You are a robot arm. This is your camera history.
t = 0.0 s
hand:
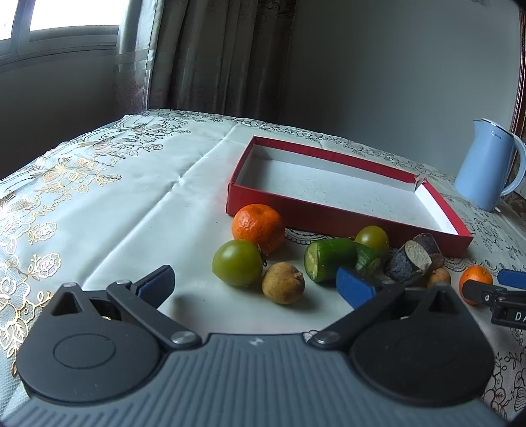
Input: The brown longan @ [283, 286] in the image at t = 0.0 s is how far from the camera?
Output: About 14.9 cm.
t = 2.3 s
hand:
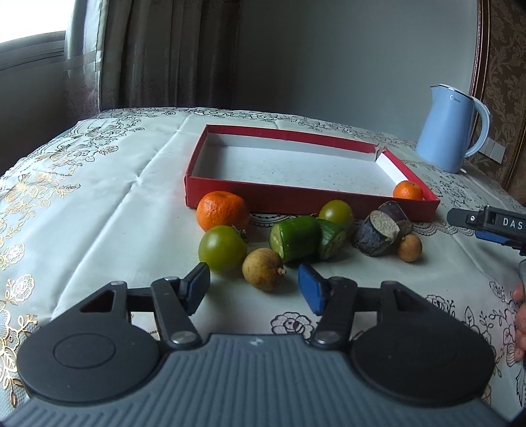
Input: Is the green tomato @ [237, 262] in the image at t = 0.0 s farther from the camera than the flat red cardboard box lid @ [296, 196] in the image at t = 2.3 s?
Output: No.
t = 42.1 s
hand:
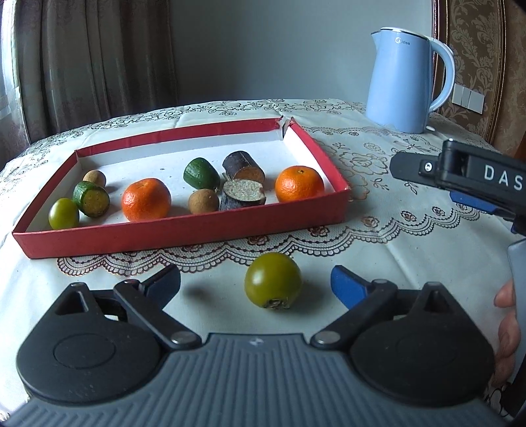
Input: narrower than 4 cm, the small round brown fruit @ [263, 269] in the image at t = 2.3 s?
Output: Yes.
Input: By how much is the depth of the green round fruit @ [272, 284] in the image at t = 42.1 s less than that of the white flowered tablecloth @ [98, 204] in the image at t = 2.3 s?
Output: 9.3 cm.
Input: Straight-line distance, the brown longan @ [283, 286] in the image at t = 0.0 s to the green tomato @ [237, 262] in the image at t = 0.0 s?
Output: About 3.4 cm.
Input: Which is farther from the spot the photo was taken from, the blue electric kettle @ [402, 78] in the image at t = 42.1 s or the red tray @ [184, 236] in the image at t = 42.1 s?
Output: The blue electric kettle.
